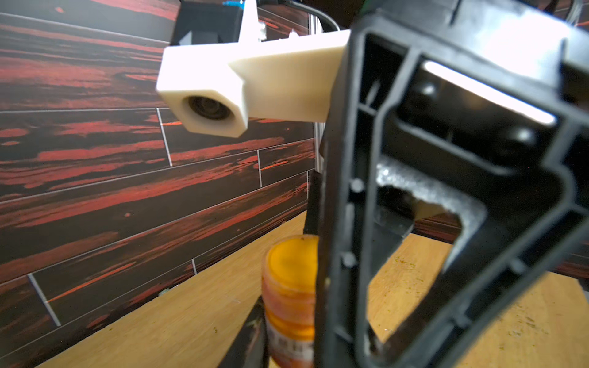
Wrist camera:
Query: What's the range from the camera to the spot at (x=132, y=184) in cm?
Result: 39.0
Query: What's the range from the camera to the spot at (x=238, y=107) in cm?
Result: 9.0
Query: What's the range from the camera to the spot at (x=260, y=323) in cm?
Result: 7.5
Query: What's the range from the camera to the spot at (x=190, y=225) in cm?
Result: 48.9
